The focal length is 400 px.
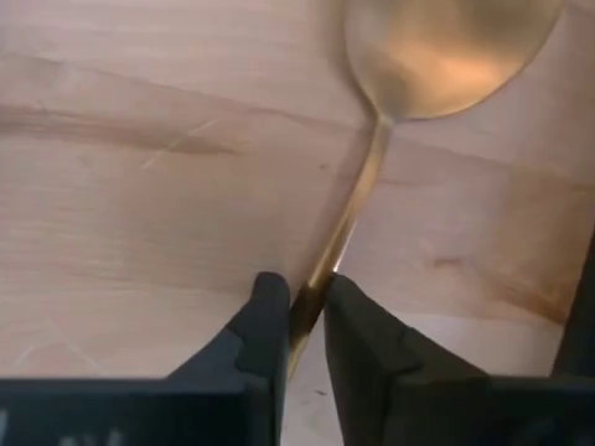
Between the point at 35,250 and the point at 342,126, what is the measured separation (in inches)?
2.63

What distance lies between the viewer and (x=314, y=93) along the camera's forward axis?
8.2cm

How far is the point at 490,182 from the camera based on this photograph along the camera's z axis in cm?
10.0

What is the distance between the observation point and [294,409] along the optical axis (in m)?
0.095

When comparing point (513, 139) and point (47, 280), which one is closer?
point (47, 280)

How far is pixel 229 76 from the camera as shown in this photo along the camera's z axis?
0.079 metres

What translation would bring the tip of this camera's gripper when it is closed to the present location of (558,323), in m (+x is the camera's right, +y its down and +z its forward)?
(0.069, 0.009, 0.005)

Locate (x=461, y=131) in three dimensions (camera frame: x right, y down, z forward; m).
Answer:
(0.037, -0.021, 0.094)

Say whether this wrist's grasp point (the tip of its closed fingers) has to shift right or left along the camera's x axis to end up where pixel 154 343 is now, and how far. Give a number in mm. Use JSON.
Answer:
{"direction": "left", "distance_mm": 33}

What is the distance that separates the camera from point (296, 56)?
81mm

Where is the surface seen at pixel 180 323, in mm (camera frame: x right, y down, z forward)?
(-25, 22, 85)

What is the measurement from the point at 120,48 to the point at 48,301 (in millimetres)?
52

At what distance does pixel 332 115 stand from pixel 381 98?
0.011 meters

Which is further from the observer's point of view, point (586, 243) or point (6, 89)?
point (586, 243)

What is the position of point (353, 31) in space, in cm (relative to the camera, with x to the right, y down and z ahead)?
(1.1, -3.8, 8.1)

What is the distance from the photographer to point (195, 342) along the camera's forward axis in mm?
87

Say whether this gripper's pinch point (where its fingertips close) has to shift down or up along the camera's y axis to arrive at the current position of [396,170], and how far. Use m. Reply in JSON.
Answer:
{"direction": "up", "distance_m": 0.030}

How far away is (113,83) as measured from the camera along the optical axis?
0.074m

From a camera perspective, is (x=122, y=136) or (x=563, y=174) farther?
(x=563, y=174)

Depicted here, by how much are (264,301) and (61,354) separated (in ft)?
0.146

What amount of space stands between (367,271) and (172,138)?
5.2cm

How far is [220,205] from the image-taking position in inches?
3.20

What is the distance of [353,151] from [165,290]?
50 mm

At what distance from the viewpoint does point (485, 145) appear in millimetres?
97

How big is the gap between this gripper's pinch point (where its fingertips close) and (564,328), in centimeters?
7.1
